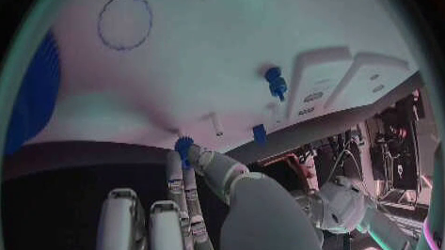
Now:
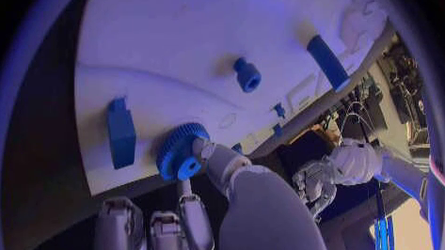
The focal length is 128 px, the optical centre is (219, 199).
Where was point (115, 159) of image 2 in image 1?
moved
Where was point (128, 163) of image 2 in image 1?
moved
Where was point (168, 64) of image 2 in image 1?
out of view
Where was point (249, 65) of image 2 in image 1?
moved
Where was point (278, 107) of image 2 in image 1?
[274, 75]
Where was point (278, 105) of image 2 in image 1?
[277, 73]
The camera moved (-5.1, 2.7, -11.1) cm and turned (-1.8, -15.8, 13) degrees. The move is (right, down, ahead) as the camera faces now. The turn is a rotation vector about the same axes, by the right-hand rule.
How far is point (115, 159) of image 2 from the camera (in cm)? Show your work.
Match in image 1: it moved, so can't triangulate
Estimated depth ≈ 5.0 cm
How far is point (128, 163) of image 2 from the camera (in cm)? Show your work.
Match in image 1: it moved, so can't triangulate
Estimated depth ≈ 5.9 cm
